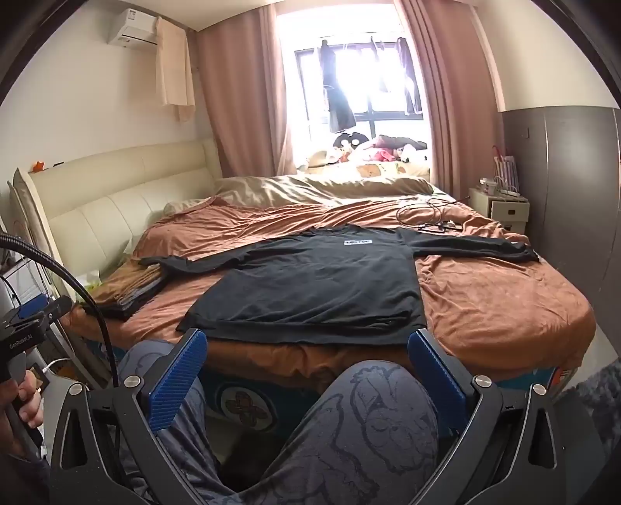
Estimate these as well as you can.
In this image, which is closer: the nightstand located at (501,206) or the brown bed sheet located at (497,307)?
The brown bed sheet
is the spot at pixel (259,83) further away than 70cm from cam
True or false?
True
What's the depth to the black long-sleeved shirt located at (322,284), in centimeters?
64.0cm
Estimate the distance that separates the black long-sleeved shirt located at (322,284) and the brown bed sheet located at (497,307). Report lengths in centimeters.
44.8cm
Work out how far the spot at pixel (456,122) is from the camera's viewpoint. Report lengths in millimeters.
1634mm
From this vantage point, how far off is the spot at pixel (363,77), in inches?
76.5in
